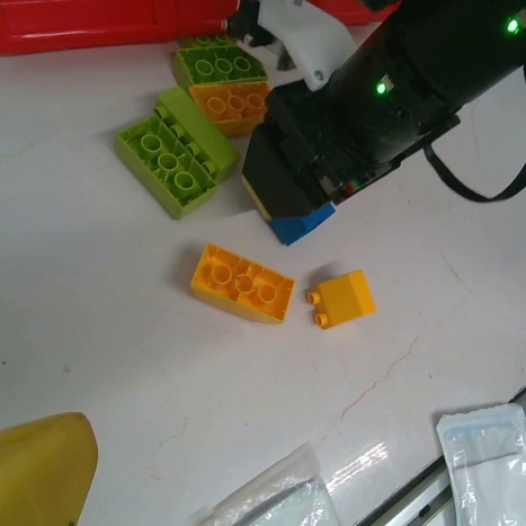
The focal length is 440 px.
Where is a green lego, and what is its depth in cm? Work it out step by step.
Location: (175, 151)
Edge pixels: (147, 119), (213, 194)
Apparent size = √((213 − 147)² + (194 − 119)²) = 100 px
Physical size ≈ 6.4 cm
Depth = focal length × physical size ÷ apparent size = 440 × 6.4 ÷ 100 = 28.2 cm
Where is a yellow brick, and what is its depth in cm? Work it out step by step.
Location: (342, 299)
Edge pixels: (315, 309), (368, 289)
Apparent size = √((368 − 315)² + (309 − 289)²) = 57 px
Physical size ≈ 4.0 cm
Depth = focal length × physical size ÷ apparent size = 440 × 4.0 ÷ 57 = 30.9 cm
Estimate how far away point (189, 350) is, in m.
0.28
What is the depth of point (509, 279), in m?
0.43
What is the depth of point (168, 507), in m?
0.24
